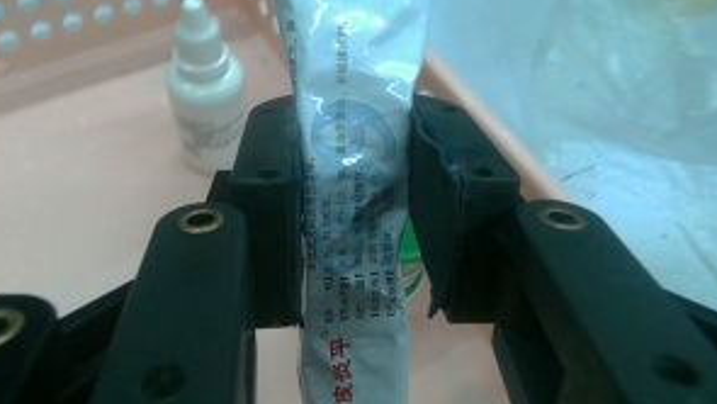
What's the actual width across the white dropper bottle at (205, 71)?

about 2.8cm

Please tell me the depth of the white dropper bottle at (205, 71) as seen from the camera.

about 19.4cm

